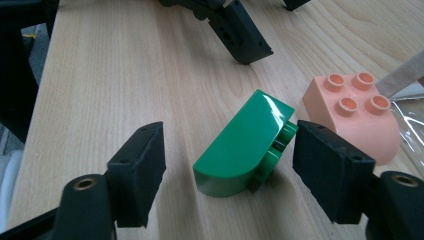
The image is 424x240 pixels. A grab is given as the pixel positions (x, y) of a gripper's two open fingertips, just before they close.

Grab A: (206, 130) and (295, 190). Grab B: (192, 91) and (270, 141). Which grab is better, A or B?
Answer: A

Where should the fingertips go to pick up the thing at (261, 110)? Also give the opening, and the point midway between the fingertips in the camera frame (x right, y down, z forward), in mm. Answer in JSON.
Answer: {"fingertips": [[207, 134], [290, 190]], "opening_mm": 48, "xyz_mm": [17, 20, 107]}

